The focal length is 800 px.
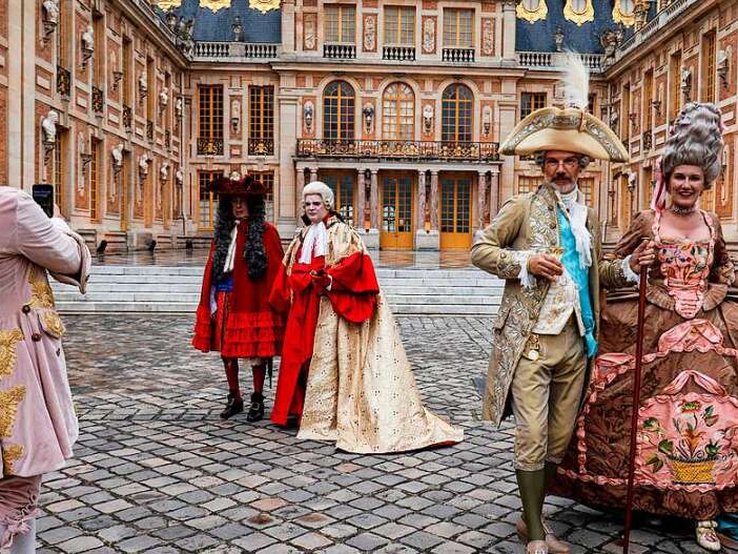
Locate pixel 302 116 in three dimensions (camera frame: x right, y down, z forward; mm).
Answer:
(-3031, -7283, 36399)

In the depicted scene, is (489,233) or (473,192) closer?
(489,233)

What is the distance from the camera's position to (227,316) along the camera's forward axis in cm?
623

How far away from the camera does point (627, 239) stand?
152 inches

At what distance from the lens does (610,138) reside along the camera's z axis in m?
3.83

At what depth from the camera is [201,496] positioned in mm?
4390

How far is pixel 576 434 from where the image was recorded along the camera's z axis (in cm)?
391

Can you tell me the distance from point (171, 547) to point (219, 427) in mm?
2337

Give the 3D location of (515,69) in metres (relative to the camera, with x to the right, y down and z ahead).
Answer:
(6.59, -9.32, 36.38)

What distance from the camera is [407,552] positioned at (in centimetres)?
366

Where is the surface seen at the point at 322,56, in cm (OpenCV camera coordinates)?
(-211, -991, 3613)

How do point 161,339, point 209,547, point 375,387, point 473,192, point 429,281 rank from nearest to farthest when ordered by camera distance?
point 209,547 → point 375,387 → point 161,339 → point 429,281 → point 473,192

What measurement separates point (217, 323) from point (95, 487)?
1999 mm

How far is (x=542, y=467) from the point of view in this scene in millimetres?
3583

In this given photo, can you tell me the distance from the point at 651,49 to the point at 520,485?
3191 cm

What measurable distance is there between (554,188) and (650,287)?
2.14 feet

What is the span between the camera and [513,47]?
3664 centimetres

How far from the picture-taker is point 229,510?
417 centimetres

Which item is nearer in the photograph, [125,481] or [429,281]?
[125,481]

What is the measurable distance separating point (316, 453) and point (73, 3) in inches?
827

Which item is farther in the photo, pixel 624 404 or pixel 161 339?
pixel 161 339

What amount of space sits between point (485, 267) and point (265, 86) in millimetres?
34994

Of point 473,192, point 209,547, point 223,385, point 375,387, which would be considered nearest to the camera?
point 209,547
